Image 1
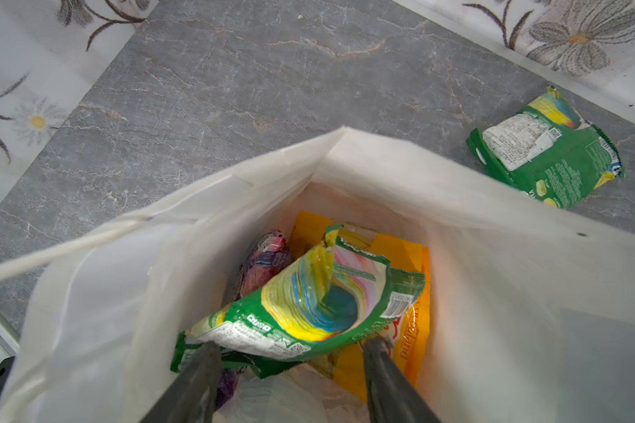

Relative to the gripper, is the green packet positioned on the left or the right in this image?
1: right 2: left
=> 1
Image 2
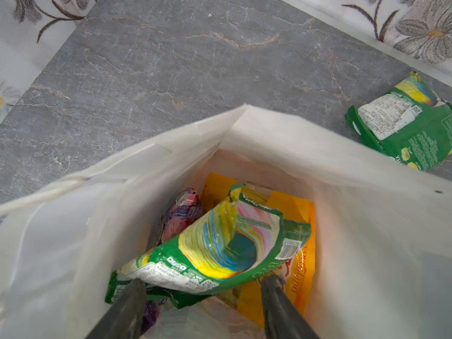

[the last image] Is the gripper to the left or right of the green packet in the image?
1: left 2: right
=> 1
